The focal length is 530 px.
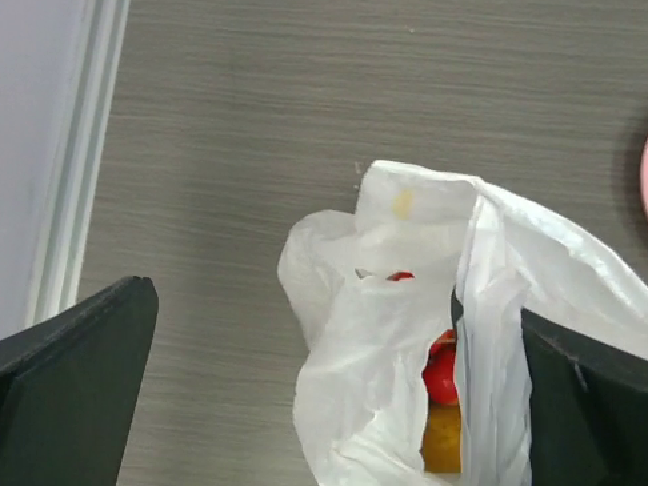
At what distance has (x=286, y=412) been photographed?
0.455 m

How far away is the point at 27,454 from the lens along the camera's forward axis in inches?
3.28

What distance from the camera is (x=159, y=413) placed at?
45.8cm

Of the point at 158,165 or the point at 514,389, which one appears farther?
the point at 158,165

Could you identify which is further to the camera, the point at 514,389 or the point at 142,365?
the point at 142,365

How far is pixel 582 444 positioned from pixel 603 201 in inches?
17.31

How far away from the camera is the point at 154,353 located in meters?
0.462

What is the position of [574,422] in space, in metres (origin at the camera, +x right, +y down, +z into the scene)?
(0.040, 0.029, 0.084)

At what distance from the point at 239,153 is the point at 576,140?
0.307m

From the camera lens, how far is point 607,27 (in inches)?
18.98

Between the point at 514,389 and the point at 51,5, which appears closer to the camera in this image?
the point at 514,389

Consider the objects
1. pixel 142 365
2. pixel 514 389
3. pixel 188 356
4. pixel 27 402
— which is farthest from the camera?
pixel 188 356

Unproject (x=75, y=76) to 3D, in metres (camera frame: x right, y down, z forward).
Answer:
(-0.262, -0.176, 0.538)

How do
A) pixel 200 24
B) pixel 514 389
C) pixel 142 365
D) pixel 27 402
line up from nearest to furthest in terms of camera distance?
pixel 27 402 → pixel 514 389 → pixel 142 365 → pixel 200 24

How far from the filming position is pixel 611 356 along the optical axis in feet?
0.287

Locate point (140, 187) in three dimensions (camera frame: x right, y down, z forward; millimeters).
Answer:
(-170, -52, 481)

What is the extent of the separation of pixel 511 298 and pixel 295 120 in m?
0.390

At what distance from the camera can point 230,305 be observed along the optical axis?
18.31 inches

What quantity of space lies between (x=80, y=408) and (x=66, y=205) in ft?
1.516

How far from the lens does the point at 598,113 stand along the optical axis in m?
0.473

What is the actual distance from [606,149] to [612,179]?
2.7 cm

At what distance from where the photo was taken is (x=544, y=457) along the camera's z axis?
3.77 inches

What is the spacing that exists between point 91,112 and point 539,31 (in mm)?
441
